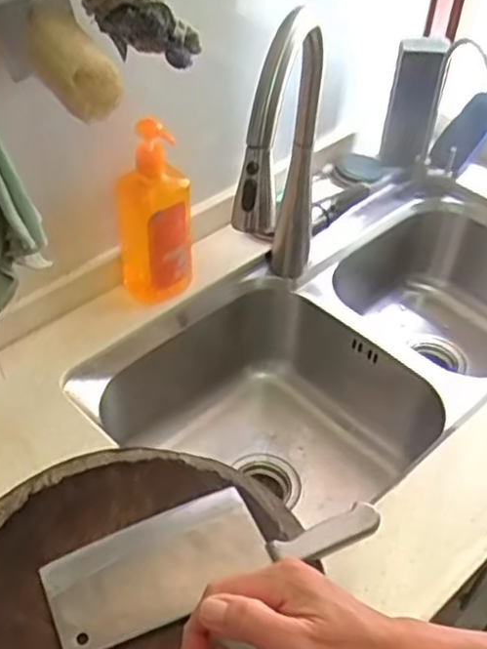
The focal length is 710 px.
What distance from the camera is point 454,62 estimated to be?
1.218 meters

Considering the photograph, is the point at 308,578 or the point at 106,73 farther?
the point at 106,73

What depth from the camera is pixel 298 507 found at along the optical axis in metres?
1.035

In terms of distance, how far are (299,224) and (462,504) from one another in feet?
1.590

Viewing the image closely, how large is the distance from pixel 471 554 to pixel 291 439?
17.17 inches

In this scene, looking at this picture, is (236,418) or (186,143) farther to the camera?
(236,418)

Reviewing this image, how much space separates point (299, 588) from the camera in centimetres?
39.8

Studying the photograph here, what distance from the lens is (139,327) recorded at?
3.243 ft

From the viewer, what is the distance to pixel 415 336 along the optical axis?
1295 mm

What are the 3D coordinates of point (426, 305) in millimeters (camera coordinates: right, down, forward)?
(334, -32, 1332)

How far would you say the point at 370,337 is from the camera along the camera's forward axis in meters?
1.040

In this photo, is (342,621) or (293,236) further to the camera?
(293,236)

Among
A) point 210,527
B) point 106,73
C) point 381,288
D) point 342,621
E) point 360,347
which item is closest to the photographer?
point 342,621

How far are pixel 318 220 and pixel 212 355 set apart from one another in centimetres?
27.5

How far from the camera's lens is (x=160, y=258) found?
3.191 feet

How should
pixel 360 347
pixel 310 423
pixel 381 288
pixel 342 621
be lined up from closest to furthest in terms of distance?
pixel 342 621, pixel 360 347, pixel 310 423, pixel 381 288

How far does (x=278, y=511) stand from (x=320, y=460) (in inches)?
15.61

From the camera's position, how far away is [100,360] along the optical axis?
3.087 ft

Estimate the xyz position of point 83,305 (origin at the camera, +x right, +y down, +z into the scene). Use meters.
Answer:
(-0.228, -0.026, 1.011)

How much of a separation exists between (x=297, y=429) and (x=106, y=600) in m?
0.580

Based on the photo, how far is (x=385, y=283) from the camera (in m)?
1.323

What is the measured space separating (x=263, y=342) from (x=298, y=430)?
0.155 metres

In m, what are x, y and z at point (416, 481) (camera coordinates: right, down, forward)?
(0.194, 0.177, 0.803)
